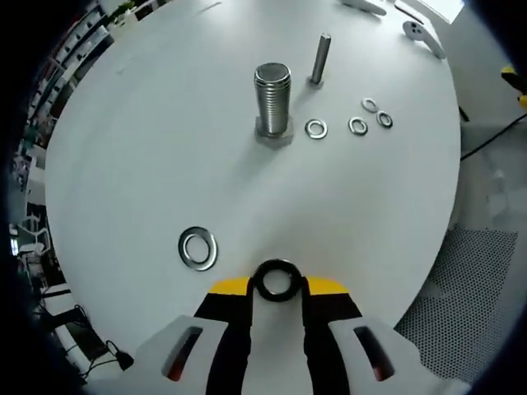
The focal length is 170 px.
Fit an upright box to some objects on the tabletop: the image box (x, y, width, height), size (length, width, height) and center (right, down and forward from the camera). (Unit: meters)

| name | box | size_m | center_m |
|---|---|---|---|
| thin silver bolt | [254, 63, 37, 73] | [0.021, 0.020, 0.066] | [0.005, -0.058, 0.106] |

